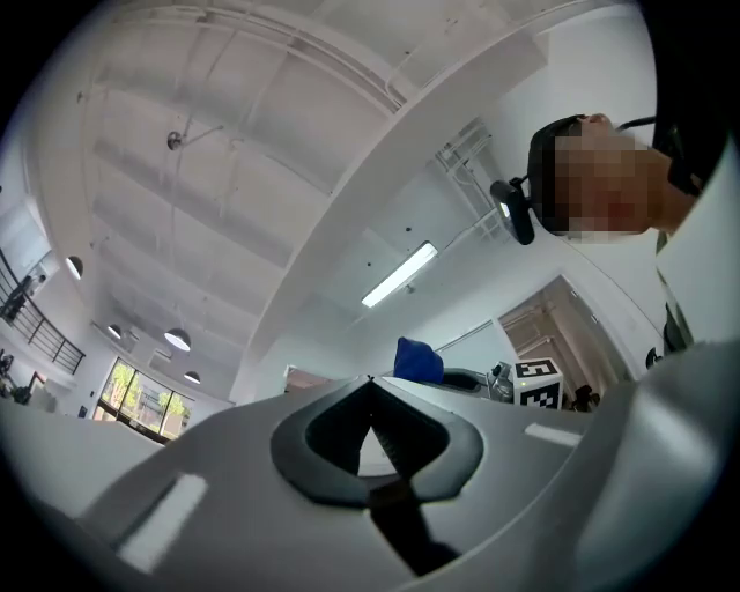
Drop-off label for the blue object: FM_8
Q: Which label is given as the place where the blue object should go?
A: The blue object should go to FM_8.
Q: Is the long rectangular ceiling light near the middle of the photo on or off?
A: switched on
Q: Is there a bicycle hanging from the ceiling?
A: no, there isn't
Q: Report the point-to-point distance between point (245, 378) and the point at (417, 359).
A: Roughly 3.5 meters.
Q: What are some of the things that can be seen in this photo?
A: A black gripper, a blue object, a cube with black-and-white markers, a person, ceiling lights, a railing and a window.
Q: Please compare the point at (417, 359) and point (215, 272) and say which is nearer to the camera.
A: The point at (417, 359), it seems.
Q: Is the distance from the camera to point (239, 340) greater than the distance to point (245, 378)? (Y/N)
A: Y.
Q: Who is nearer to the camera, point (331, 281) or point (286, 356)?
A: That would be point (286, 356).
